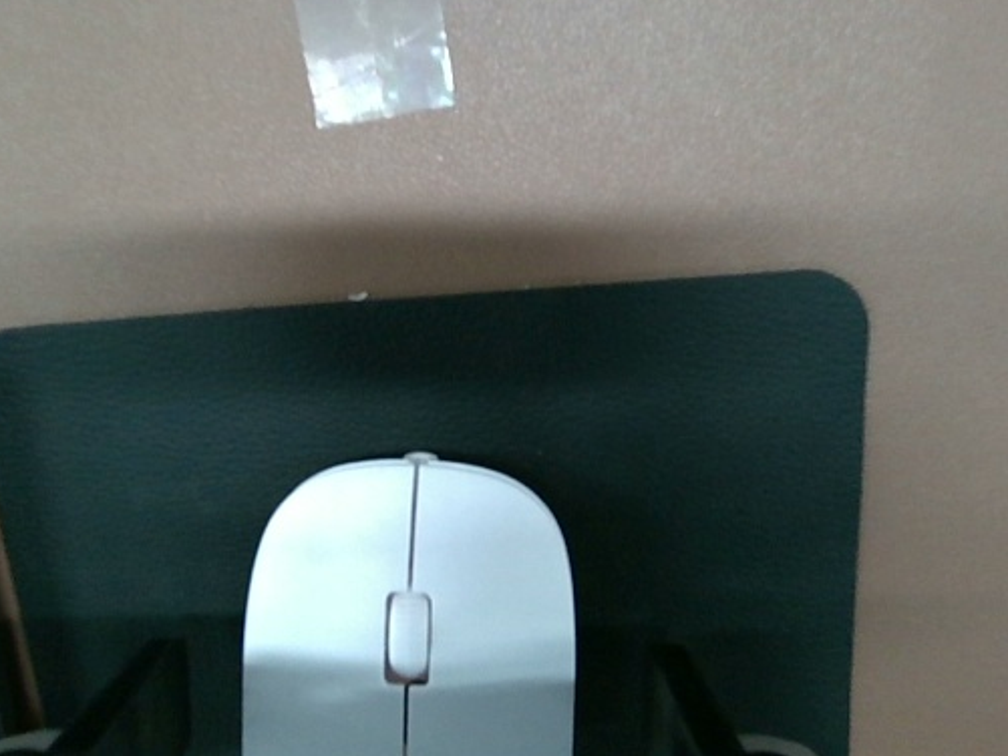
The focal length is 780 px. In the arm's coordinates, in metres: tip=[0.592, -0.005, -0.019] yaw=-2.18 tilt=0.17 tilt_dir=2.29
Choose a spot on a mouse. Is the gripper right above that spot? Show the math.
Mouse: pixel (409, 634)
Going straight down, the gripper lands at: (418, 661)
Error right in the image ~ 0.002 m
Error up in the image ~ 0.022 m
Image right, in the arm's axes = (cos(yaw), sin(yaw)) = (cos(-2.18), sin(-2.18)) = (-0.572, -0.820)
Image up, in the arm's axes = (-sin(yaw), cos(yaw)) = (0.820, -0.572)
Move = error right * image right + error up * image up = 0.002 * (-0.572, -0.820) + 0.022 * (0.820, -0.572) = (0.017, -0.014) m
Target = tip + move = (0.592, -0.005) + (0.017, -0.014) = (0.609, -0.019) m
Distance to move = sqrt(0.017**2 + (-0.014)**2) = 0.022 m
Lined up (within 0.02 m)? 0.022 >= 0.02, so no
